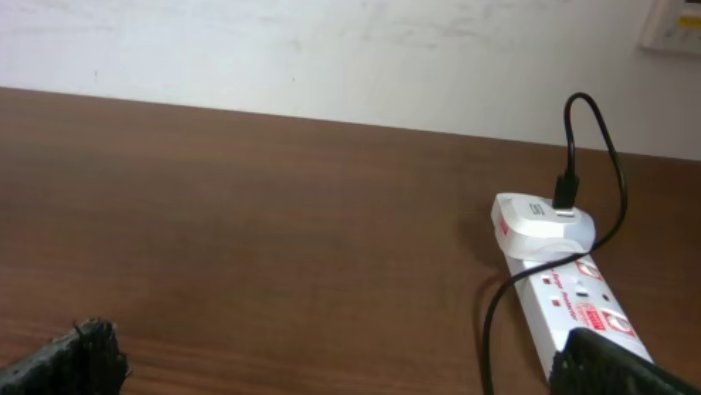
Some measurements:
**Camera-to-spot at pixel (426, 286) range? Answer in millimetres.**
364 millimeters

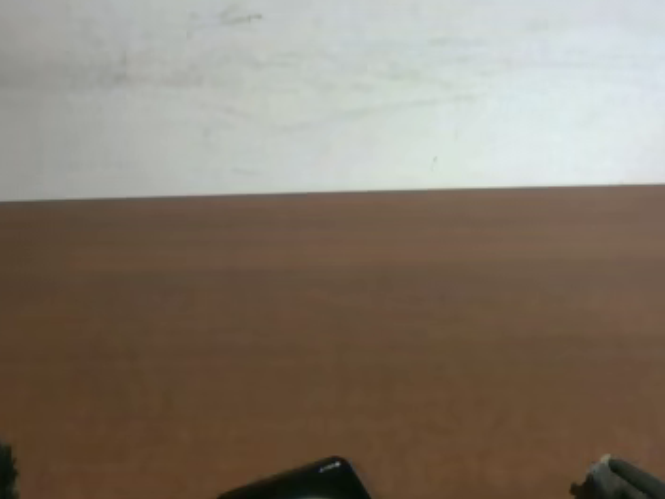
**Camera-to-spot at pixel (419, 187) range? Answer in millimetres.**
628 millimeters

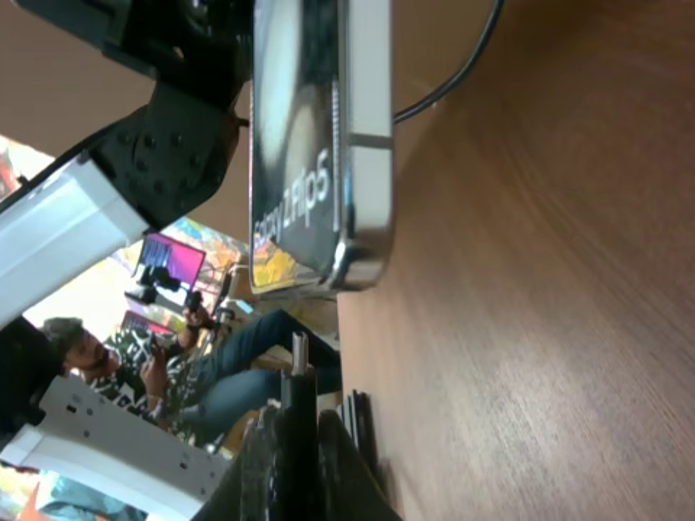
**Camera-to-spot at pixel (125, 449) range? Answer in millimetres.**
362 millimeters

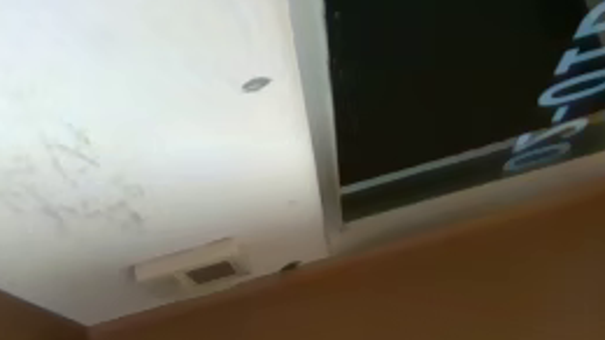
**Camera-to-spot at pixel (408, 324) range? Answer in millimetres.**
995 millimeters

